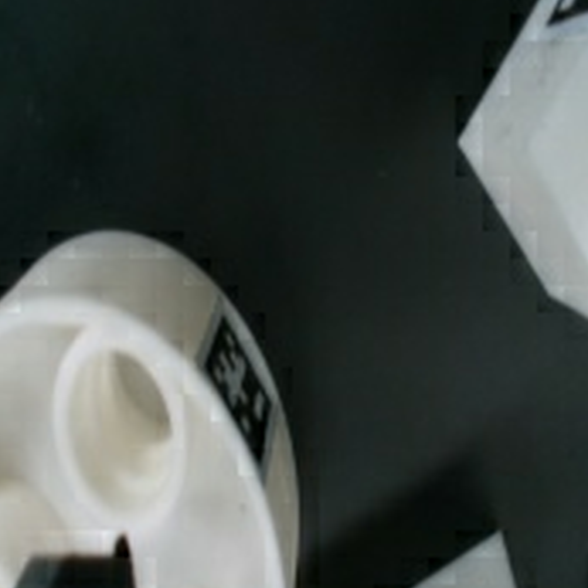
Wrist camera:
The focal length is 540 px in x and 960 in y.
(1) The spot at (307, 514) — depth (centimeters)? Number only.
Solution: 16.4
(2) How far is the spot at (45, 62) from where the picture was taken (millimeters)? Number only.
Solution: 145
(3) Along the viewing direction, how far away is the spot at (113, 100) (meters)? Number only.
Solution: 0.145
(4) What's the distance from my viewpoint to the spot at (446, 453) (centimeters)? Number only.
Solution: 15.5
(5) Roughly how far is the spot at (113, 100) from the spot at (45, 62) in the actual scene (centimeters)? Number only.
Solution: 1.8
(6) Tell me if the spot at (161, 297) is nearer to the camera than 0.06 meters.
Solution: No.
